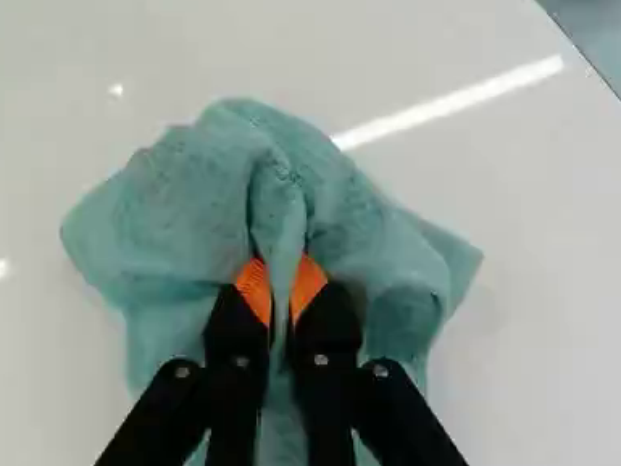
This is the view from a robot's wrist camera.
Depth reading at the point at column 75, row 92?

9 inches.

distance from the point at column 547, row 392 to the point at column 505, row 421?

1 inch.

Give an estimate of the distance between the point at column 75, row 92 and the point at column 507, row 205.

11 inches.

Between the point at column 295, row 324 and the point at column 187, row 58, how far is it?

8 inches.

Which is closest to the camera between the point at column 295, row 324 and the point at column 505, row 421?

The point at column 295, row 324.

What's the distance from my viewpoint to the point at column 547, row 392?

8 inches.

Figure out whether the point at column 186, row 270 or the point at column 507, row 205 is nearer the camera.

The point at column 186, row 270.

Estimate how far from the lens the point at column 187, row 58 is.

10 inches.

